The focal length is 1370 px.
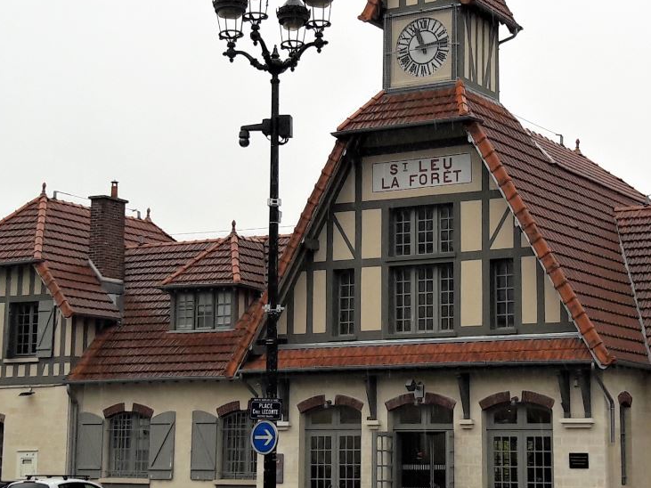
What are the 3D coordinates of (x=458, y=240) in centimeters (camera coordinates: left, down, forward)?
(-273, -6, 2804)

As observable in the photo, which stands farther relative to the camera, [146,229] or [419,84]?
[146,229]

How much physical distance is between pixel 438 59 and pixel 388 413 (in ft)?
25.2

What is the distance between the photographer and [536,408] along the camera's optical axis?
87.9 ft

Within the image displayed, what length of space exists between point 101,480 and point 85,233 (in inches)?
277

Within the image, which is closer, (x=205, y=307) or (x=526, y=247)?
(x=526, y=247)

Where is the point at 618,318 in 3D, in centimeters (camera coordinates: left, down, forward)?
(-591, 150, 2737)

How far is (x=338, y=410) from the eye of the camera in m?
29.2

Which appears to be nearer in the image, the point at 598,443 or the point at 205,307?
the point at 598,443

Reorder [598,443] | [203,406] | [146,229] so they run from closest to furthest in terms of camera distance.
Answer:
[598,443] < [203,406] < [146,229]

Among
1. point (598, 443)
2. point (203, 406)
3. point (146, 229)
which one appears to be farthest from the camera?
point (146, 229)

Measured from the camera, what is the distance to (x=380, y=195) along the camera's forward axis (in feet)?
95.7

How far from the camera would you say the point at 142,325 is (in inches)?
1356

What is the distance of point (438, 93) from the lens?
1139 inches

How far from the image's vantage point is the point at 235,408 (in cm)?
3173

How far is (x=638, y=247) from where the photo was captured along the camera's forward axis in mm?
29997

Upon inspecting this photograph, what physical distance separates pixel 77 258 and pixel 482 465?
13423 mm

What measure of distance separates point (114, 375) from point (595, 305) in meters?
12.4

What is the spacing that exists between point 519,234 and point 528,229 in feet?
2.81

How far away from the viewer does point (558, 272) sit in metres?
25.9

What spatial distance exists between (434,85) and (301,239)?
4.38m

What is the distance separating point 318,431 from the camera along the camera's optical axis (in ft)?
96.5

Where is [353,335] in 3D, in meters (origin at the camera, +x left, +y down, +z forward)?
(-0.61, 1.94, 29.05)
